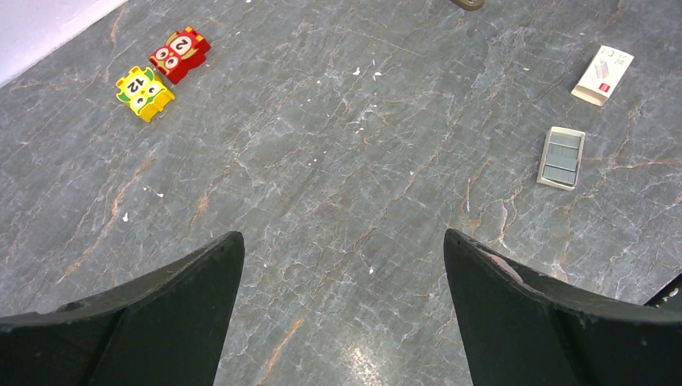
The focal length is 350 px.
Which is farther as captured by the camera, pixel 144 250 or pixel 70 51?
pixel 70 51

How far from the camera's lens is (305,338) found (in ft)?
1.050

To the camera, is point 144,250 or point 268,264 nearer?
point 268,264

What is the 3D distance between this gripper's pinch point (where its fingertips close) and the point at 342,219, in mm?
201

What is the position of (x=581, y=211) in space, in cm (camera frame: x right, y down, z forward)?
(21.4, 1.5, 31.3)

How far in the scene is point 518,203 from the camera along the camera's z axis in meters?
0.325

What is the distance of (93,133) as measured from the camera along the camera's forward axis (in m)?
0.444

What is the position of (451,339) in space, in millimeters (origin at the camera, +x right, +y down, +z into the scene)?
(91, 126, 298)

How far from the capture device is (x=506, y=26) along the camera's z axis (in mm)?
388

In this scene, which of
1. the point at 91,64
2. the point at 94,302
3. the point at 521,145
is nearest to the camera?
the point at 94,302

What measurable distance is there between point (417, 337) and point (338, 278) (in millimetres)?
88

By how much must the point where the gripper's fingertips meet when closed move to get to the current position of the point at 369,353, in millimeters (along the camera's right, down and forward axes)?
(22, 122, 157)

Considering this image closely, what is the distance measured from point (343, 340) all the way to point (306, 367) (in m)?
0.041

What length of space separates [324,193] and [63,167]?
34.4cm

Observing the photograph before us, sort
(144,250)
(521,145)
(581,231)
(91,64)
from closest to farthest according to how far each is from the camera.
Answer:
(581,231)
(521,145)
(144,250)
(91,64)

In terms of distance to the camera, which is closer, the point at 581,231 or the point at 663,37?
the point at 581,231

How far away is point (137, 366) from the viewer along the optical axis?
73mm

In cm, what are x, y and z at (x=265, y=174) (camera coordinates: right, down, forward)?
(-8.8, -2.2, 38.2)

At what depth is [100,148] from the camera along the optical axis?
1.426 feet

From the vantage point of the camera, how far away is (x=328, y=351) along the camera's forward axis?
1.026 feet

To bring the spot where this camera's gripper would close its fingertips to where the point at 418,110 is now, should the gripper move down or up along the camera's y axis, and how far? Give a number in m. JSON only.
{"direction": "up", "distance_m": 0.108}

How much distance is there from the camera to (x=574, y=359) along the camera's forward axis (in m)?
0.064

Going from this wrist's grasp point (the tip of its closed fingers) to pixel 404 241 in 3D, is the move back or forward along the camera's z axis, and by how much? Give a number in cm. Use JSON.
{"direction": "forward", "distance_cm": 18.3}

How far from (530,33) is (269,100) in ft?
0.994

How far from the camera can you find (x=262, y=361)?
32.0cm

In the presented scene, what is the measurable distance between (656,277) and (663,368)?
0.320 m

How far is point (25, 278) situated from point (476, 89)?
0.546 metres
